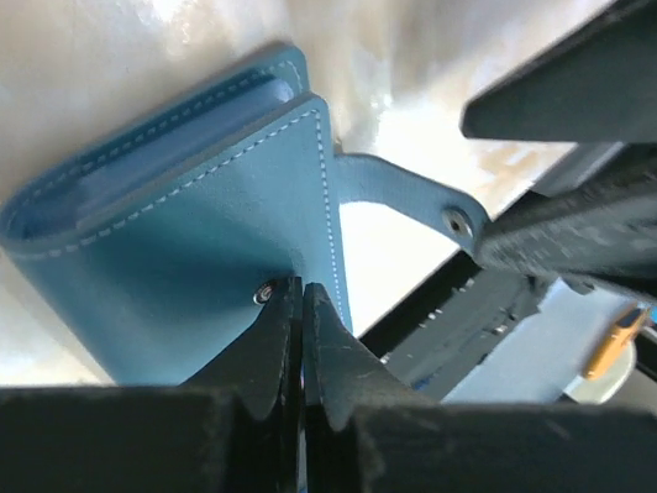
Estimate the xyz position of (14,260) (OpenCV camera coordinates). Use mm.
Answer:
(-60, 3, 98)

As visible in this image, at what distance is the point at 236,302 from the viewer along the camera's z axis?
0.135 m

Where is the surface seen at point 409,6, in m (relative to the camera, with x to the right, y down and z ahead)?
(0.023, -0.068, 0.149)

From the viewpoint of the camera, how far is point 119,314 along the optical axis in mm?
113

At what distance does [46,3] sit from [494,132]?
124mm

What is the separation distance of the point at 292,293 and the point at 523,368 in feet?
1.433

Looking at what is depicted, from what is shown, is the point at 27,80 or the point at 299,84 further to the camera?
the point at 299,84

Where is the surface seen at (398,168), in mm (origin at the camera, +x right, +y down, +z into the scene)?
(20, -22, 154)

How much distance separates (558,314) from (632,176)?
40.4cm

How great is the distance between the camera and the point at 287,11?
0.405 feet

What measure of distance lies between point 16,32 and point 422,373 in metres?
0.289

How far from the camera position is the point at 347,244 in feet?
0.650

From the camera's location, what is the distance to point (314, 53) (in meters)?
0.136

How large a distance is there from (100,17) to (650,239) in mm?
124

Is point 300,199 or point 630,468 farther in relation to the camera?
point 300,199

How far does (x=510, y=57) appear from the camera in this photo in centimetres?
20.0

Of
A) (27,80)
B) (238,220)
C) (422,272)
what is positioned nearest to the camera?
(27,80)

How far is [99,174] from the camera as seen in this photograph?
0.354ft

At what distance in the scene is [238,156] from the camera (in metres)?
0.111

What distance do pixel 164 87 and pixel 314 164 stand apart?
0.038 m

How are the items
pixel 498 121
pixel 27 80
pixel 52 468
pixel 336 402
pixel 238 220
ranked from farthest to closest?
1. pixel 498 121
2. pixel 238 220
3. pixel 27 80
4. pixel 336 402
5. pixel 52 468

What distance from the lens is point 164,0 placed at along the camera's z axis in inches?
4.05

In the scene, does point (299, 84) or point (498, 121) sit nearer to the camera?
point (299, 84)
